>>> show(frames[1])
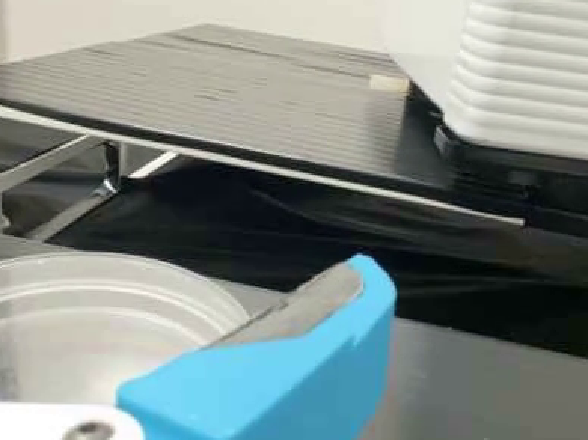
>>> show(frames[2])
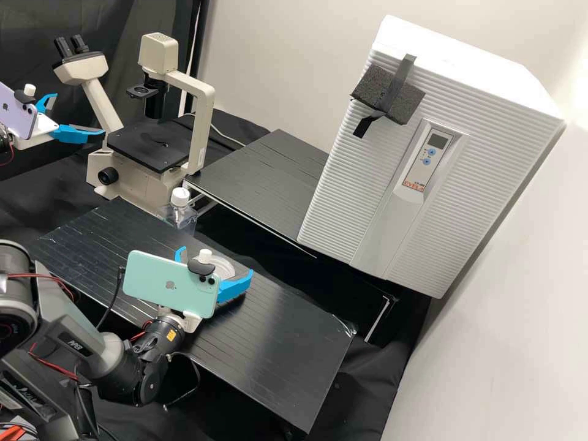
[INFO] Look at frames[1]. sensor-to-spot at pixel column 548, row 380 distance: 21 centimetres
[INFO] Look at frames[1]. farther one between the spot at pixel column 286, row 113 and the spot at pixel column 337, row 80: the spot at pixel column 337, row 80
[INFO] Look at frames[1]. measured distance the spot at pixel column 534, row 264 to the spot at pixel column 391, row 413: 57 centimetres
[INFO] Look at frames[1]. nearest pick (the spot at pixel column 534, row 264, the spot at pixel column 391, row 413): the spot at pixel column 391, row 413
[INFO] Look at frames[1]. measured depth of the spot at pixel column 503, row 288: 66 centimetres
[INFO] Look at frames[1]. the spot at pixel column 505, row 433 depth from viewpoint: 18 centimetres
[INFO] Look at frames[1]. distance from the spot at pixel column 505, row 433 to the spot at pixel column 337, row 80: 55 centimetres
